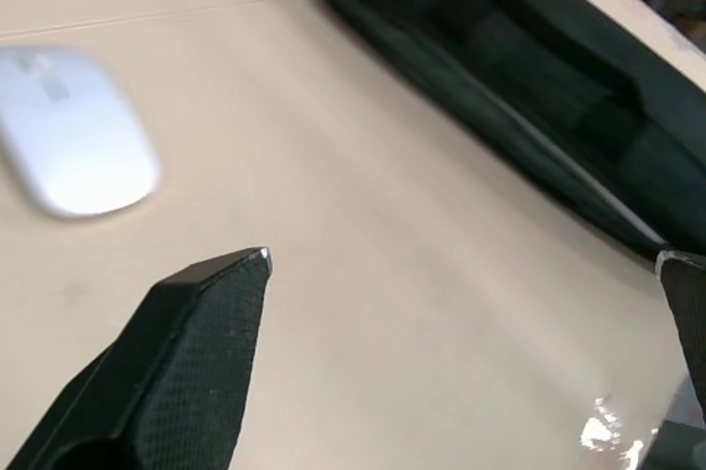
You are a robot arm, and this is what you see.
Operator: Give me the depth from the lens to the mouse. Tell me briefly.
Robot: It's 26.8 centimetres away.
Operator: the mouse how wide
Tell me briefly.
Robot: About 6.8 centimetres, judging by the image.
